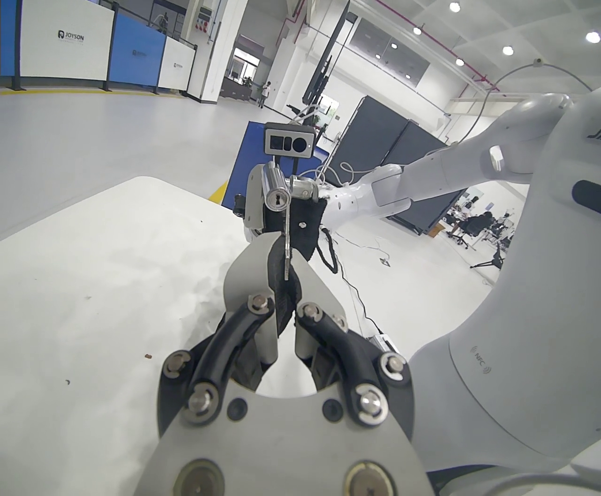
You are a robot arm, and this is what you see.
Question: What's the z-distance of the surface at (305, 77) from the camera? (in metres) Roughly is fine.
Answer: 6.1

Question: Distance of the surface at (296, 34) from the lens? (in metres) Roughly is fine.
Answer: 5.7

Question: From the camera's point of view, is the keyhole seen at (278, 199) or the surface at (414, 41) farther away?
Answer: surface at (414, 41)

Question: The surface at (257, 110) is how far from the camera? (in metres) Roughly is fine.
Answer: 6.3

